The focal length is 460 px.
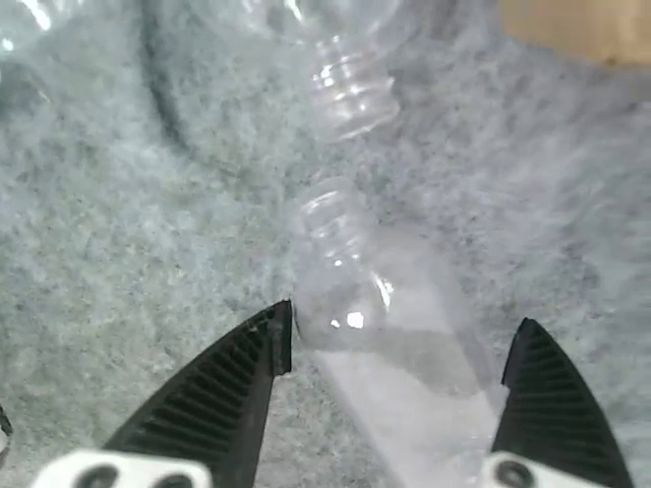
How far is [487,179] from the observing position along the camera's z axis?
0.399ft

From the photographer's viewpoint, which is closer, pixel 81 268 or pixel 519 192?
pixel 519 192

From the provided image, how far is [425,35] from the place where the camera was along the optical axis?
0.108 m

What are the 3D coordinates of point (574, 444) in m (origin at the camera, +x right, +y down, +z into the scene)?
(0.042, 0.035, 0.081)

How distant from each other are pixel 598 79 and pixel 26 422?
23.1 centimetres

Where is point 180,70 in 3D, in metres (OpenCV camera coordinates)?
(-0.040, -0.045, 0.118)

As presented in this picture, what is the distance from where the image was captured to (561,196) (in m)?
0.121

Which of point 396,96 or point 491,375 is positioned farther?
point 491,375

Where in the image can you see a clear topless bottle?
(378,315)

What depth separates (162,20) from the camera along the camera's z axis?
0.113 m

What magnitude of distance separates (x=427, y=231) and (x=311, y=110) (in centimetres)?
4.6

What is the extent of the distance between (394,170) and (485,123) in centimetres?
2.6

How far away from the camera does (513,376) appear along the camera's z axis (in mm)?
101

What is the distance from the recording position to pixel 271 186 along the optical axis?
130mm

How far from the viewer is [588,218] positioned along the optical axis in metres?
0.123

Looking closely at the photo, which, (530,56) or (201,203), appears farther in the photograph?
(201,203)

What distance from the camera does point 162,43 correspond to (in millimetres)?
115
